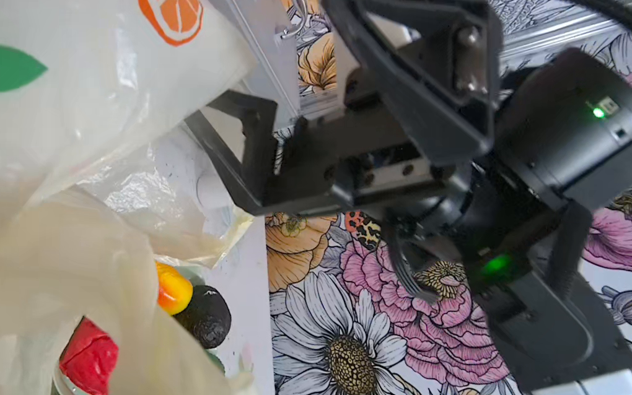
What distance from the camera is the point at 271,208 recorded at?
0.799 feet

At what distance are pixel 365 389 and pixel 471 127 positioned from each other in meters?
0.73

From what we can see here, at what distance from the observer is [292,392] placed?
0.83m

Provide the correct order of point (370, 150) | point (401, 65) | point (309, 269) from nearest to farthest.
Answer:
point (401, 65) < point (370, 150) < point (309, 269)

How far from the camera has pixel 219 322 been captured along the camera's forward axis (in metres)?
0.40

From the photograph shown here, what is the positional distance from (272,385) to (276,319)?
143mm

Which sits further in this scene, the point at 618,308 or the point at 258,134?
the point at 618,308

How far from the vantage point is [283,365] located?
851 millimetres

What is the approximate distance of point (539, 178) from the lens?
261 millimetres

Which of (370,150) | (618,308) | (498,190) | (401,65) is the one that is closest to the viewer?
(401,65)

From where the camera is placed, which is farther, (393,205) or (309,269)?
(309,269)

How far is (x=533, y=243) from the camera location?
272mm

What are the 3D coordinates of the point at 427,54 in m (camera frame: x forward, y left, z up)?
(0.187, -0.041, 0.054)

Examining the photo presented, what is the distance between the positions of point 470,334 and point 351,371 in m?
0.21

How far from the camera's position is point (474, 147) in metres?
0.17

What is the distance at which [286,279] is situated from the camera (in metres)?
0.90

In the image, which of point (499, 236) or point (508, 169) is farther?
point (499, 236)

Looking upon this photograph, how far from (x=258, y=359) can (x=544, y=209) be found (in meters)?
0.56

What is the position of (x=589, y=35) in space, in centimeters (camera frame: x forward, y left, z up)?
(88.9, -45.0, 26.1)

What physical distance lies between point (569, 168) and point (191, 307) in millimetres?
299

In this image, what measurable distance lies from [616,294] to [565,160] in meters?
0.62

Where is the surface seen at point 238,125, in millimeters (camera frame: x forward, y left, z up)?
(248, 48, 40)

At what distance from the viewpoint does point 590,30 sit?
885 mm
